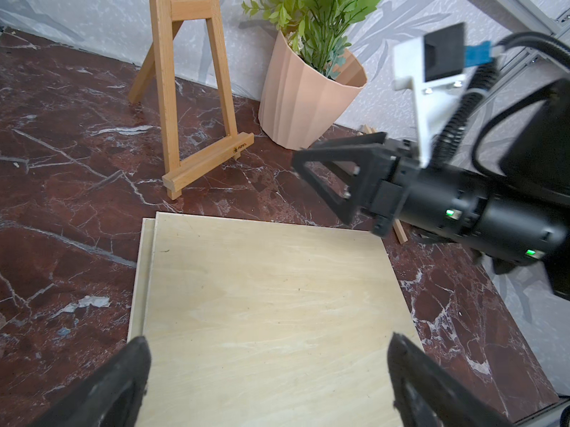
Prompt: Need to know the nearer one: the easel near 166,103 or the surface at 103,114.
a. the easel near 166,103
b. the surface at 103,114
Response: a

Prompt: Need to know the nearer one: the surface at 343,400 or the surface at 153,140.
a. the surface at 343,400
b. the surface at 153,140
Response: a

Prompt: Need to know the nearer one: the surface at 457,172 or the surface at 548,31.
a. the surface at 457,172
b. the surface at 548,31
Response: a

Prompt: Depth of the surface at 190,318 from the viewer?
a. 303 mm
b. 490 mm
Response: a

